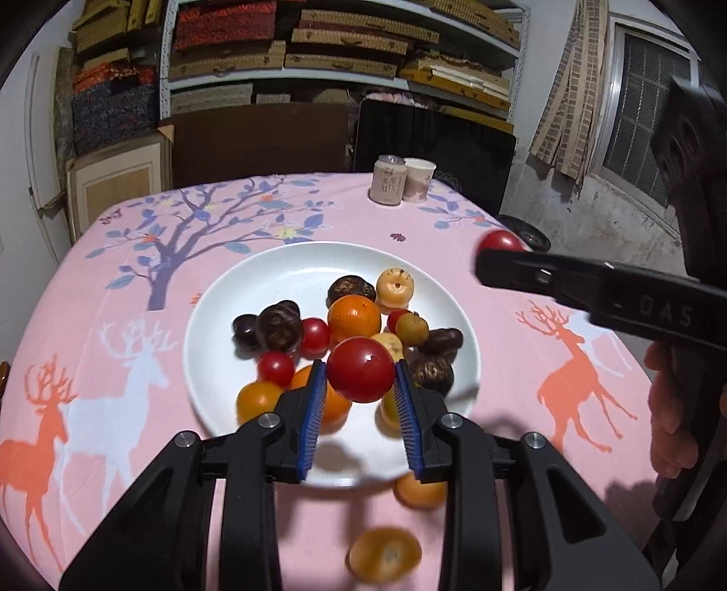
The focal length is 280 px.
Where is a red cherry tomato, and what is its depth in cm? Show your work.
Pixel: (359, 366)
Edges: (333, 349), (389, 389)
Size in pixels = √((389 - 333)² + (389 - 349)²) = 69 px
True size ≈ 2.9 cm
Distance = focal length · true size / size in pixels = 280 · 2.9 / 69 = 11.8 cm
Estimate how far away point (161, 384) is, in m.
0.193
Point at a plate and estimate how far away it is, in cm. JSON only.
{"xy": [359, 454], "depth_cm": 17.9}
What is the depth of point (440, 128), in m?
1.182
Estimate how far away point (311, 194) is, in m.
0.515
